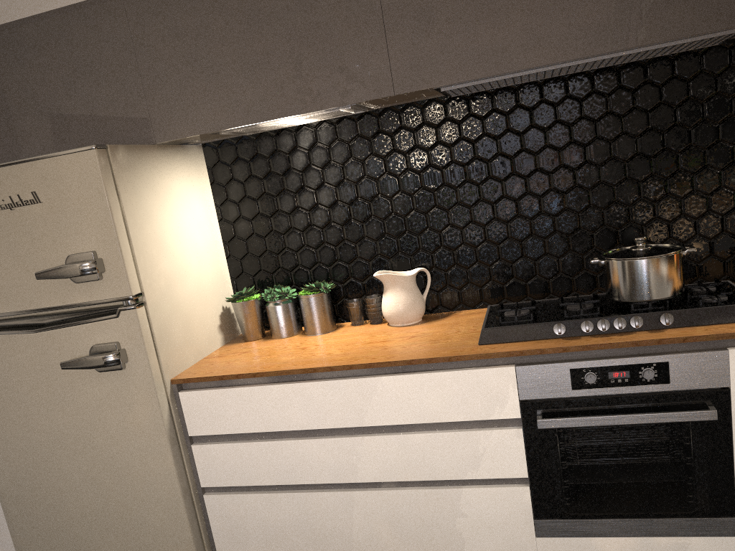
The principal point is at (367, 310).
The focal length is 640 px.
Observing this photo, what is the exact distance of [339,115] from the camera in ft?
7.86

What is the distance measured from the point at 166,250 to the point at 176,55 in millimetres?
683

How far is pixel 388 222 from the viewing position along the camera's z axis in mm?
2537

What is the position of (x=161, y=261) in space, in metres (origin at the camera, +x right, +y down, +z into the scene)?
(-0.74, -0.18, 2.29)

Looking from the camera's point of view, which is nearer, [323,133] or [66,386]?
[66,386]

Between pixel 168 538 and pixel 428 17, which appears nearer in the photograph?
pixel 428 17

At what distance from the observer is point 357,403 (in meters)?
2.11

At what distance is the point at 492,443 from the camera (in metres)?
2.02

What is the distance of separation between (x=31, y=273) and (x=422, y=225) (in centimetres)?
142

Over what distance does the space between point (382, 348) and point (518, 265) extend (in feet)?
2.17

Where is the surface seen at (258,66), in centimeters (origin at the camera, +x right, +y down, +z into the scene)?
(-37, -83, 217)

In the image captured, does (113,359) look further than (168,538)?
No

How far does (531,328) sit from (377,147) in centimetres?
96

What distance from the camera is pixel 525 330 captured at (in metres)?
2.01

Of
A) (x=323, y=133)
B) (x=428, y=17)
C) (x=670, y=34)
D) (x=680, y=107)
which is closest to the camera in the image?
(x=670, y=34)

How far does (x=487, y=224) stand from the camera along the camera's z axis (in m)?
2.44

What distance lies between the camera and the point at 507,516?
2075mm

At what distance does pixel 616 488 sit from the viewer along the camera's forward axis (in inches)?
77.2

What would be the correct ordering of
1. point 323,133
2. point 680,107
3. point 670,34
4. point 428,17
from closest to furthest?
point 670,34 → point 428,17 → point 680,107 → point 323,133

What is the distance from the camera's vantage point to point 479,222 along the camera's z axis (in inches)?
96.5

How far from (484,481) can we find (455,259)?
87 cm

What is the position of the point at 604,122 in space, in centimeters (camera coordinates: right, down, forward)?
(84, -67, 226)

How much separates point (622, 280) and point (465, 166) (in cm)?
76
